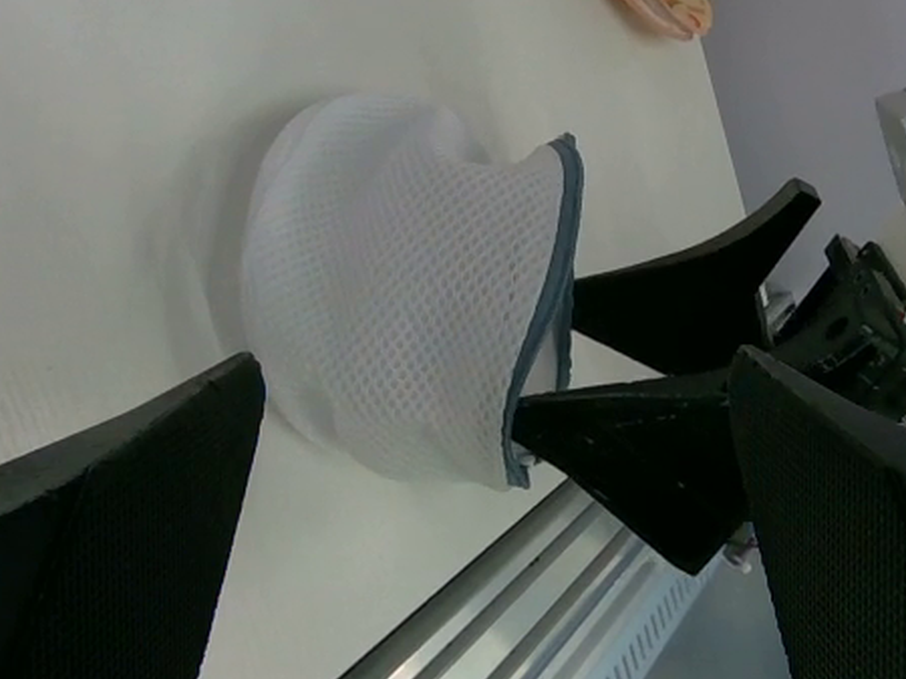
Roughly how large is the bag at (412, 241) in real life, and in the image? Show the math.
Physical span ≈ 14.7 cm
Edges: (388, 477), (427, 102)
Span in pixels = √((427 − 388)² + (477 − 102)²) = 377 px
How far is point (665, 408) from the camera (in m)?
0.24
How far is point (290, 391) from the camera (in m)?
0.29
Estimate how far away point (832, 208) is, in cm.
82.4
